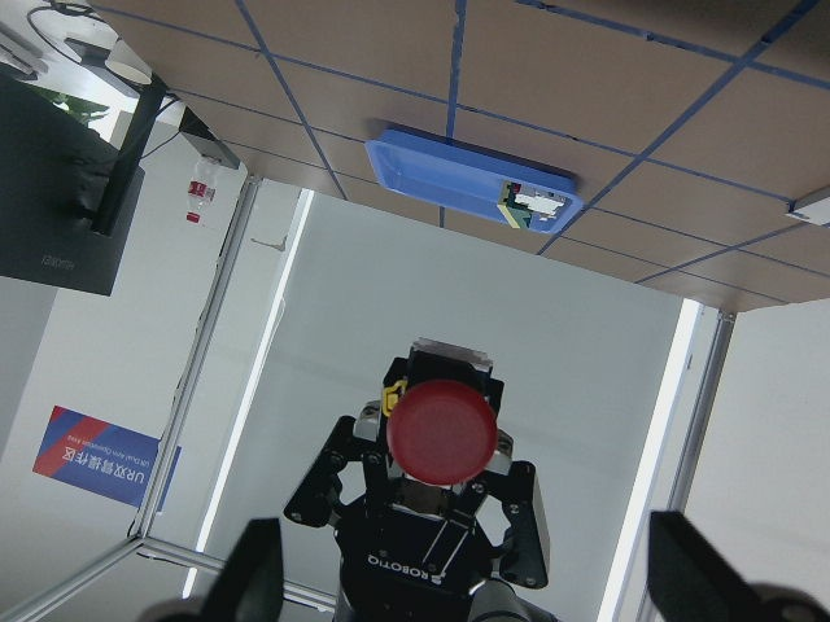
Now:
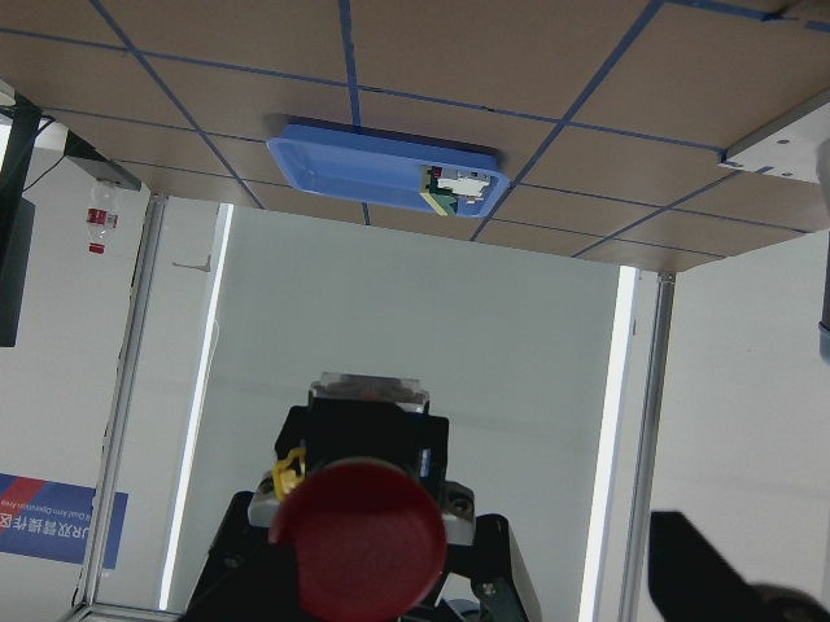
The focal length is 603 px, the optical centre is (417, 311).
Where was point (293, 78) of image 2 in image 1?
[400, 91]
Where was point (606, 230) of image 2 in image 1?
[671, 261]
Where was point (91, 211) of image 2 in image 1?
[193, 184]
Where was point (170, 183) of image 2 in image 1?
[267, 167]
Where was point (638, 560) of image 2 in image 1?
hidden
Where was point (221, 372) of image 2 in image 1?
[281, 347]
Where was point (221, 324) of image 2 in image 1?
[287, 302]
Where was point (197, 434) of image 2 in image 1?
[251, 402]
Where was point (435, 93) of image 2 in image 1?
[525, 119]
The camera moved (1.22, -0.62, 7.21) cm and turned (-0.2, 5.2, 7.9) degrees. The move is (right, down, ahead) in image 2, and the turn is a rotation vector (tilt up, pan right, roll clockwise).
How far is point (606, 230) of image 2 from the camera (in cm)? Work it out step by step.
Match in image 1: (671, 261)
Lens distortion: small
Corrected for the turn = (671, 261) rotated by (0.2, -5.2, -7.9) degrees = (600, 231)
Shift in x = 600 - 606 = -6 px, too small to triangulate
Depth by eye: about 111.8 cm
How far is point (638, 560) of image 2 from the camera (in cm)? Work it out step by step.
Match in image 1: hidden, so can't triangulate
Depth by eye: about 136.5 cm
